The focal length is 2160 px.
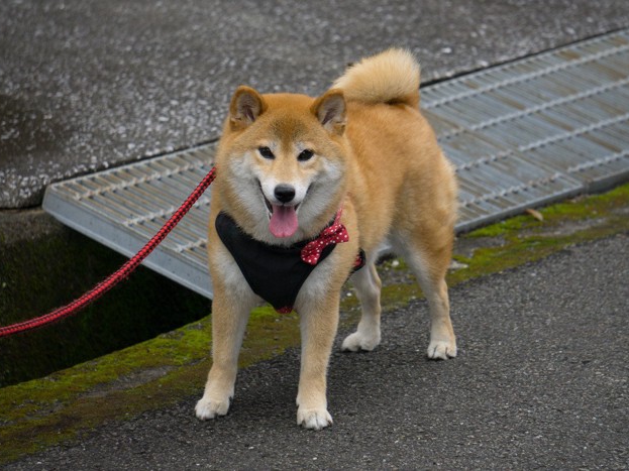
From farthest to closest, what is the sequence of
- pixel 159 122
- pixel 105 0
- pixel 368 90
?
pixel 105 0, pixel 159 122, pixel 368 90

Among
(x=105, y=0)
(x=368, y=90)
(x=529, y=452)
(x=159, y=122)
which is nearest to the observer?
(x=529, y=452)

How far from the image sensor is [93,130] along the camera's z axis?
11.4 m

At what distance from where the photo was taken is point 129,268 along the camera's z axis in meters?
7.76

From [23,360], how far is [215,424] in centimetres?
212

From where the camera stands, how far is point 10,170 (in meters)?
10.4

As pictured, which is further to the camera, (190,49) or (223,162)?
(190,49)

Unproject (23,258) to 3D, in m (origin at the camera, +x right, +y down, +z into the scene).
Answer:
(-1.28, 0.10, 9.47)

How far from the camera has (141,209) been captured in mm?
10208

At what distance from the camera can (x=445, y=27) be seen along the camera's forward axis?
14676mm

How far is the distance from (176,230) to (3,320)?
1124 millimetres

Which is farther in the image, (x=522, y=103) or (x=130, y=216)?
(x=522, y=103)

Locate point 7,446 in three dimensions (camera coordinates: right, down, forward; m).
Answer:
(-1.04, 0.71, 7.29)

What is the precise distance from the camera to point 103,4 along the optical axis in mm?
14518

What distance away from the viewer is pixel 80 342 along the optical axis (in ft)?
32.0

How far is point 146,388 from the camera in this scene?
8.15 m

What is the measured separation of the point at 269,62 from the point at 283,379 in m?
5.27

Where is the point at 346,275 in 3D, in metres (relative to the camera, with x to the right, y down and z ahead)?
(0.12, 0.14, 7.68)

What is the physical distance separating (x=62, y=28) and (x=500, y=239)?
3.88m

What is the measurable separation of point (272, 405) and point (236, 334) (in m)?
0.37

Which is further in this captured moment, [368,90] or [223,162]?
[368,90]

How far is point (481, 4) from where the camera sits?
617 inches

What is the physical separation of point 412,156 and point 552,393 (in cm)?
116
